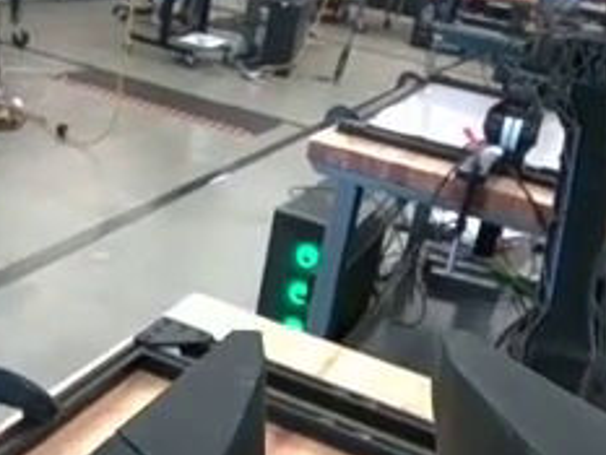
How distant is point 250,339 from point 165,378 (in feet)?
2.474

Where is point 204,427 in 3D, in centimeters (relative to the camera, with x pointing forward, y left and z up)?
(7.5, 0.9, -1.8)

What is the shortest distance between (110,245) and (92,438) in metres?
2.613

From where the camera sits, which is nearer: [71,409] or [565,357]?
[565,357]

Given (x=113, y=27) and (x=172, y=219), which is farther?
(x=113, y=27)

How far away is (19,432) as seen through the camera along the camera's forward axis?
0.691 m

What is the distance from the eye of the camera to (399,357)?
8.345 feet

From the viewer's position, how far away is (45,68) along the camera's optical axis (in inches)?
216.40

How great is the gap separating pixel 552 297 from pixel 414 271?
2164mm

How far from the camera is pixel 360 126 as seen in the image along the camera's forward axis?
1.955 meters

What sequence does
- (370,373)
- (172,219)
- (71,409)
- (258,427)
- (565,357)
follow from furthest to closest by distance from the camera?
(172,219)
(370,373)
(71,409)
(565,357)
(258,427)

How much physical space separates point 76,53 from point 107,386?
5.448 m

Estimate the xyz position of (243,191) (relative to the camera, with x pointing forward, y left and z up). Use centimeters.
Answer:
(413.7, 29.7, 17.8)

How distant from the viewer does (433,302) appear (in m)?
2.872

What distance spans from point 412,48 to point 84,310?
11.608 ft

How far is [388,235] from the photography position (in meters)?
2.815

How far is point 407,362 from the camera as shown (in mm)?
2513

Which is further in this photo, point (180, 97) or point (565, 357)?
point (180, 97)

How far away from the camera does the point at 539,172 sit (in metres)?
1.794

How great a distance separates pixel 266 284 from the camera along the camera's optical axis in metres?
2.475

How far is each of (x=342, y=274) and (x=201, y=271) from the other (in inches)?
50.97

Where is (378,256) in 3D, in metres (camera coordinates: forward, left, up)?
(2.635, -0.231, -0.089)

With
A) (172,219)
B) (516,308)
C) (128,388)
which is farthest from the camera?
(172,219)
